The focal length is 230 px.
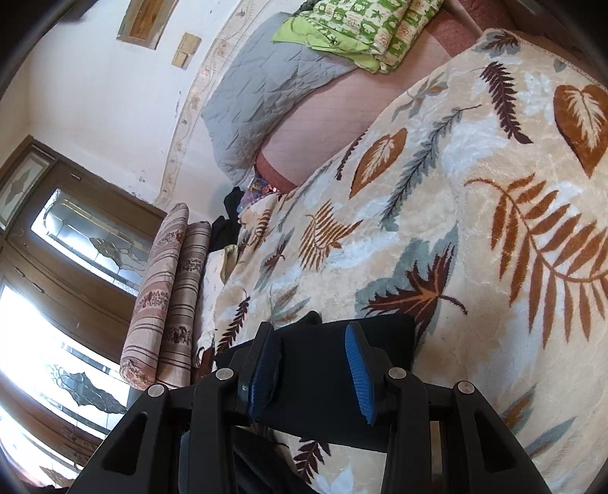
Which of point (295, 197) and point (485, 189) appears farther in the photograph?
point (295, 197)

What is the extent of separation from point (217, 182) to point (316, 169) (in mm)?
752

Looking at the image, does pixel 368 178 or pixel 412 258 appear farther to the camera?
pixel 368 178

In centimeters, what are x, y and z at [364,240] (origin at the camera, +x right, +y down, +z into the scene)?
(7.8, -3.9, 30.6)

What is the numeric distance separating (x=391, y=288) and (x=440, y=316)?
0.229 feet

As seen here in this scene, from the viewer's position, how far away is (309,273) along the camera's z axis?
385 millimetres

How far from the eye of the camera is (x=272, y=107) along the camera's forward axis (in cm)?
53.1

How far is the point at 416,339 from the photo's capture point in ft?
0.604

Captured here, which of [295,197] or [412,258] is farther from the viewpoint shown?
[295,197]

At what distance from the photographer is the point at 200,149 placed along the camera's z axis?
0.986m

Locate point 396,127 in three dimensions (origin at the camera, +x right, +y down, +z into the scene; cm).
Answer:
(17.2, -26.9, 36.2)

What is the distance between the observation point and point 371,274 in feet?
0.881

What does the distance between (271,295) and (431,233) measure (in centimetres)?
29.9

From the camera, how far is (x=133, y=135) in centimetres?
89.0

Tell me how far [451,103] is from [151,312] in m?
0.865

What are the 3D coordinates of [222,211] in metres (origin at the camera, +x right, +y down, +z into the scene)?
(-0.518, -0.358, 1.356)

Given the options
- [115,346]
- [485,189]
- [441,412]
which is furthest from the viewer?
[115,346]

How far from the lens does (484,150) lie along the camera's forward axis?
0.157m

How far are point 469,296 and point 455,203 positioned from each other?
0.332 feet

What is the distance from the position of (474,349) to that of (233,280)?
1.942 feet

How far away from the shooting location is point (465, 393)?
0.060 metres

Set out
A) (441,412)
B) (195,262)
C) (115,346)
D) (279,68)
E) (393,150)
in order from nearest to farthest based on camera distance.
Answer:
(441,412)
(393,150)
(279,68)
(195,262)
(115,346)

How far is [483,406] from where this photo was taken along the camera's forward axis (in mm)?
52
